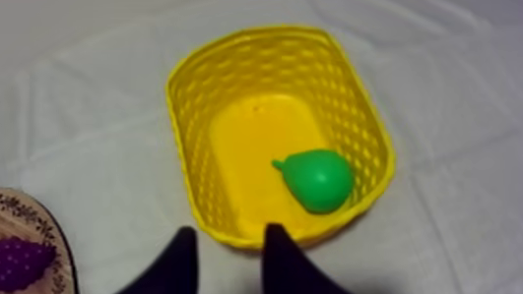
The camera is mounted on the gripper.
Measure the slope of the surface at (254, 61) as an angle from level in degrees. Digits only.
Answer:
86
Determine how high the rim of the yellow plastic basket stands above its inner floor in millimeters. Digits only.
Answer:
102
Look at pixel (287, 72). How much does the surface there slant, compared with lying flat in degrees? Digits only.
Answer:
78
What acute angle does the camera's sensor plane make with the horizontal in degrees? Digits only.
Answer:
27
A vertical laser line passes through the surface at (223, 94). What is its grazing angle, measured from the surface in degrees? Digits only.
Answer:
9
